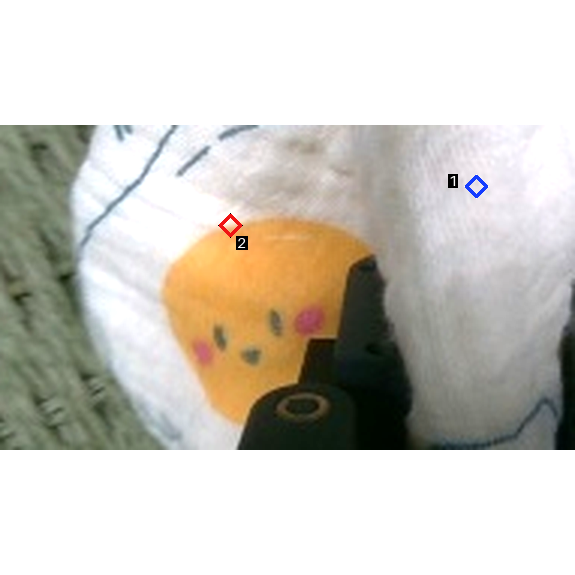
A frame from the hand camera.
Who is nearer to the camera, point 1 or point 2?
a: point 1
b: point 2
a: point 1
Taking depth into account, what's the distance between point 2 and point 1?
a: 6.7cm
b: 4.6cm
b: 4.6cm
